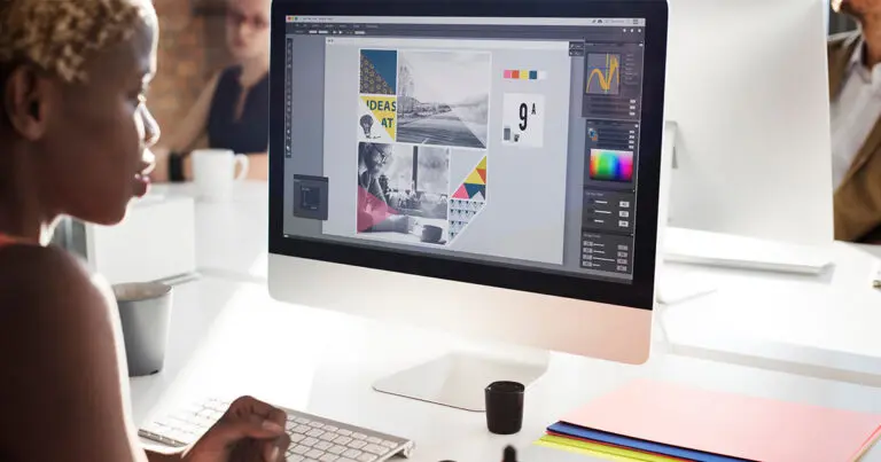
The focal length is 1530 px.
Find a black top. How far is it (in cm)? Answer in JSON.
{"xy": [249, 119], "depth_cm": 465.7}
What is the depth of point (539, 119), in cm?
194.9
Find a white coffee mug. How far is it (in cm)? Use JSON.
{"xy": [217, 172], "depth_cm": 319.0}
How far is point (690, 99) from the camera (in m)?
2.420
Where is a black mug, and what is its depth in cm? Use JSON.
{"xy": [505, 407], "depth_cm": 191.3}
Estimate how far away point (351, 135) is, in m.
2.082
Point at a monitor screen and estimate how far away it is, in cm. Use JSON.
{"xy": [466, 140], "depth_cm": 199.1}
